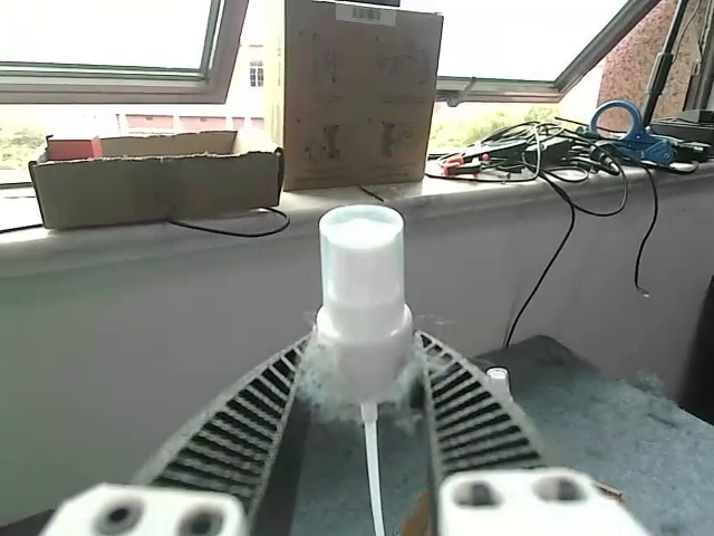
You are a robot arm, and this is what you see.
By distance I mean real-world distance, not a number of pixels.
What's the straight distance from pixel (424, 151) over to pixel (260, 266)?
Around 21.7 cm

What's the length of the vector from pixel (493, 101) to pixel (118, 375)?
Around 80.9 cm

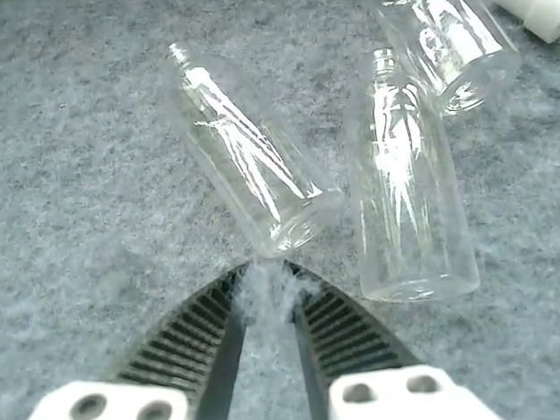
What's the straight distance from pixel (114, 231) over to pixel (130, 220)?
Around 0.9 cm

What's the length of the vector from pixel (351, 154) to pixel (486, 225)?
Around 6.8 cm

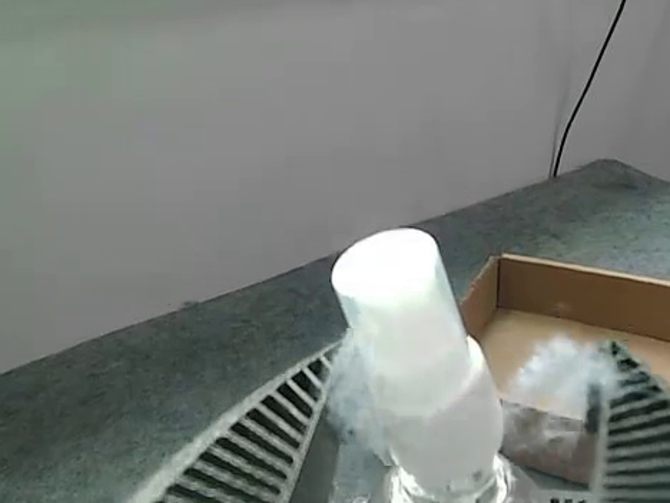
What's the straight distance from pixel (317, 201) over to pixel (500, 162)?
Around 22.0 cm

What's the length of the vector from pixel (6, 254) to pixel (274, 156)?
Around 20.1 cm

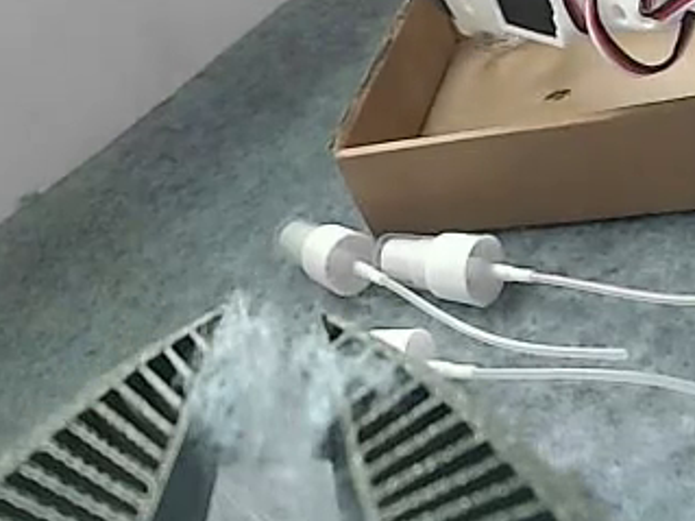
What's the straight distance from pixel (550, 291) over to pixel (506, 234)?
Around 3.5 cm

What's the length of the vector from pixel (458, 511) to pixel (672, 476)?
Around 17.4 cm

